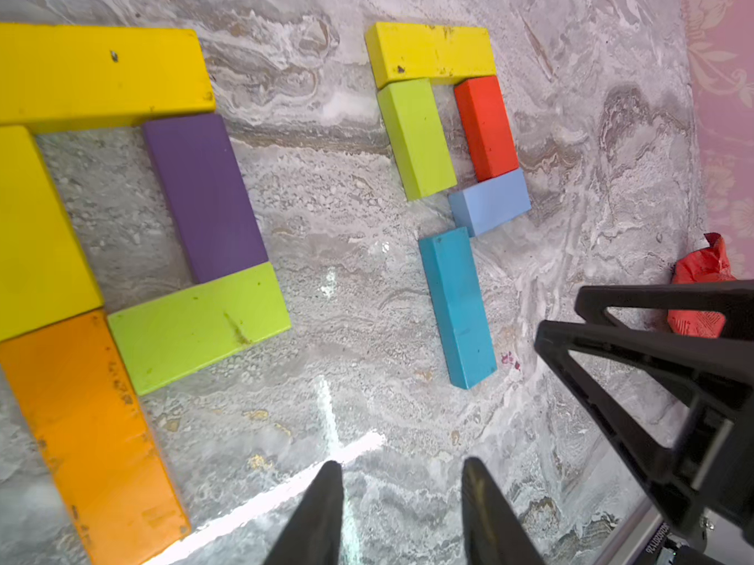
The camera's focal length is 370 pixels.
- Give me the width of the lime green block at (199, 324), please.
- 0.029 metres
- Compute the real length of the orange block at (63, 366).
- 0.085 metres
- Which sits further from the lens, the red block at (479, 97) or the orange block at (63, 366)?
- the red block
- How far do you reckon the lime green block at (199, 324) is from the orange block at (63, 366)?
- 0.041 metres
- Camera-to-lime green block at (199, 324) range?
- 0.146 metres
